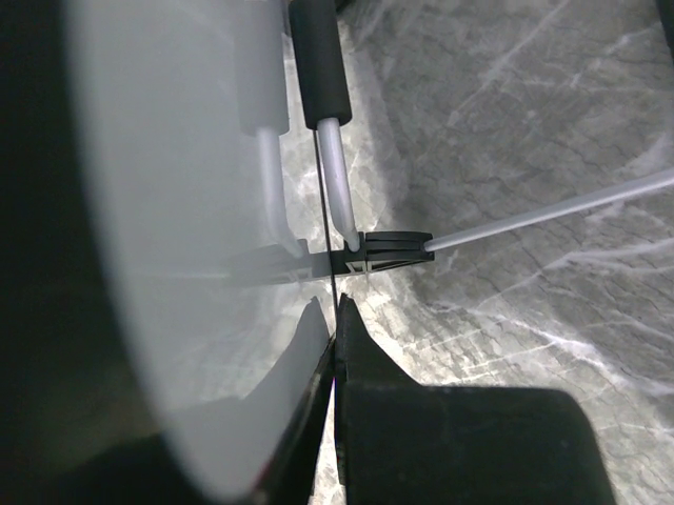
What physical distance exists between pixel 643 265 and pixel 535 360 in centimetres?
5.6

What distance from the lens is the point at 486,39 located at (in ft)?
0.538

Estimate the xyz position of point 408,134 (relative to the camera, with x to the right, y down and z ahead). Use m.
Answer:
(0.031, -0.058, 0.206)

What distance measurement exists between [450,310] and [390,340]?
5.3 centimetres

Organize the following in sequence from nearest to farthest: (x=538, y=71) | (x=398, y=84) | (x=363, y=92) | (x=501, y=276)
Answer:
1. (x=538, y=71)
2. (x=501, y=276)
3. (x=398, y=84)
4. (x=363, y=92)

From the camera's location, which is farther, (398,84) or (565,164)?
(398,84)

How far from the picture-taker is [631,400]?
13.7 centimetres

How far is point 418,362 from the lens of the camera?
0.221 m

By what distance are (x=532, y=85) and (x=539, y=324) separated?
0.091 meters

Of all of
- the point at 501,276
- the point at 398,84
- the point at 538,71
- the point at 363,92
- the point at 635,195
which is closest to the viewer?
the point at 635,195

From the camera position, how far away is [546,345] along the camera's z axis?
160mm

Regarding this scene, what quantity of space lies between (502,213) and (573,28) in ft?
0.223

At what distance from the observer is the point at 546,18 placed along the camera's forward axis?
14.4 centimetres

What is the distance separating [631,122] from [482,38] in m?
0.068

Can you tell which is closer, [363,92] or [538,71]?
[538,71]

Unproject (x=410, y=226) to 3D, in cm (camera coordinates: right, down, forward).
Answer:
(3.3, -1.2, 21.4)

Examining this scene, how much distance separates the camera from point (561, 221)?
149mm

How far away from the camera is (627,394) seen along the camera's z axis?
0.138m

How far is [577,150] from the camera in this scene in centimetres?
14.1

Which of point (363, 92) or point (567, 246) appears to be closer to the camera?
point (567, 246)

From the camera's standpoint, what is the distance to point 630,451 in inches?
5.48

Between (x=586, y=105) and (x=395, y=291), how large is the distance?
128 millimetres

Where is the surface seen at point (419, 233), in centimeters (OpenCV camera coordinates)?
(3.2, -0.7, 17.6)
